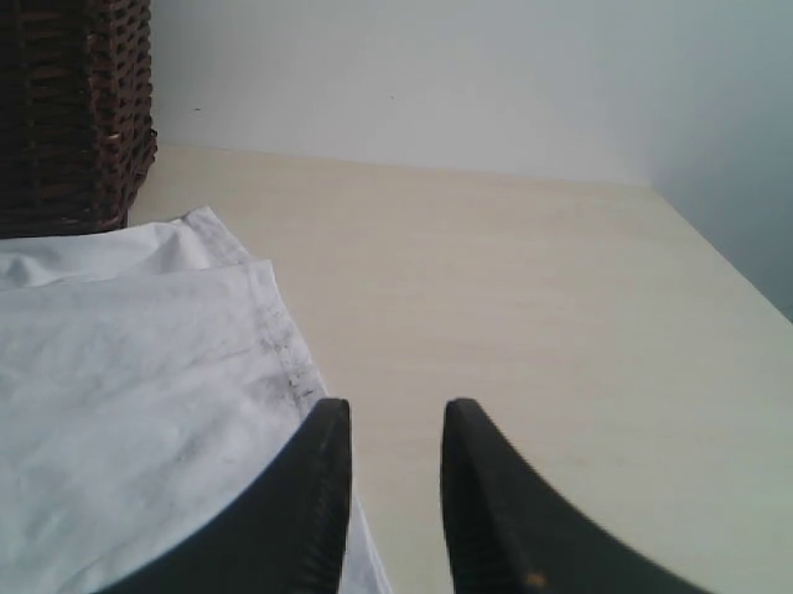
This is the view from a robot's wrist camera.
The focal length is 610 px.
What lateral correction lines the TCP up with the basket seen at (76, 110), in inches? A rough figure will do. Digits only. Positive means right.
-8
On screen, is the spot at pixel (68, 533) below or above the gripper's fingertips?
below
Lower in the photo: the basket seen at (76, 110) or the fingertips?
the fingertips
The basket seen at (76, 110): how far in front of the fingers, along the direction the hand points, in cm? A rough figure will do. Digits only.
33
